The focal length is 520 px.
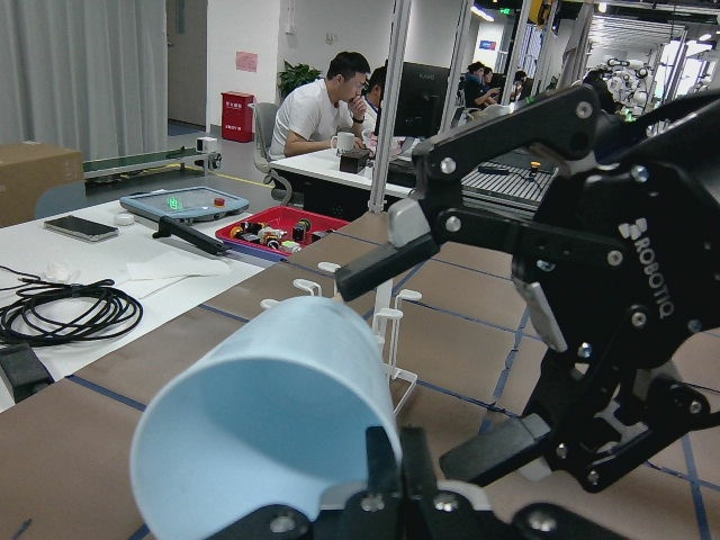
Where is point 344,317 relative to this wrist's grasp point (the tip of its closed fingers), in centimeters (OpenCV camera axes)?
(-1.9, -4.0, 3.4)

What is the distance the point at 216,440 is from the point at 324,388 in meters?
0.048

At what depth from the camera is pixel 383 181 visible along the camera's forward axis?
1359mm

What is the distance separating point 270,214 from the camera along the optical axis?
1447 millimetres

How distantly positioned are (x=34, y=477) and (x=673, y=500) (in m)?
0.663

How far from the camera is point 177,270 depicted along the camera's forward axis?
1.124 m

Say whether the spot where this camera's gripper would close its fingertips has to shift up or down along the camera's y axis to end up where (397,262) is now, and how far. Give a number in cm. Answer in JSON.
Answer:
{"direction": "up", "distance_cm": 6.1}

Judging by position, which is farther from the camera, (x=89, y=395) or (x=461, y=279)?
(x=461, y=279)

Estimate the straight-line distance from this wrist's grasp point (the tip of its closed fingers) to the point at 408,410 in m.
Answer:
0.518

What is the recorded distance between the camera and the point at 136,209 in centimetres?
137.4

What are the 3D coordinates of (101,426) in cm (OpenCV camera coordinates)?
(-28.4, 16.9, 56.7)

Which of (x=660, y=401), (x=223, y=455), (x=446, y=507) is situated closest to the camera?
(x=446, y=507)

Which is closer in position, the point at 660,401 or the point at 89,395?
the point at 660,401

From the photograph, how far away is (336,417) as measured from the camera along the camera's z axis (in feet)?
0.665

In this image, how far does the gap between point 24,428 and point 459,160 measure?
0.575 meters

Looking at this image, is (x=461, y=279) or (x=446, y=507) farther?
(x=461, y=279)

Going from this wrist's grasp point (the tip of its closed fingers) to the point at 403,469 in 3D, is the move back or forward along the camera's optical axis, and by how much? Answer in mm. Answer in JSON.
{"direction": "back", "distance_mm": 25}

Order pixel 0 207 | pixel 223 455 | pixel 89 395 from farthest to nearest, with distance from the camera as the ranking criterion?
1. pixel 0 207
2. pixel 89 395
3. pixel 223 455

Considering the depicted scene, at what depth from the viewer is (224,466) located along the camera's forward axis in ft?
0.570

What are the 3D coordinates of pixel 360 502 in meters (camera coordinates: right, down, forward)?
(0.000, 0.050, 0.113)

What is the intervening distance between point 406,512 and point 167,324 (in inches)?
28.22

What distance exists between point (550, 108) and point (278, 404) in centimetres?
14.8

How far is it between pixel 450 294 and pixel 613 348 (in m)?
0.810

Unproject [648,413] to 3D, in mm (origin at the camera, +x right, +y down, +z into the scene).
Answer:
(117, 58, 213)

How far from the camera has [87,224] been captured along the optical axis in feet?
4.179

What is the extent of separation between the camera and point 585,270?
0.628 ft

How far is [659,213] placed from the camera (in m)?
0.182
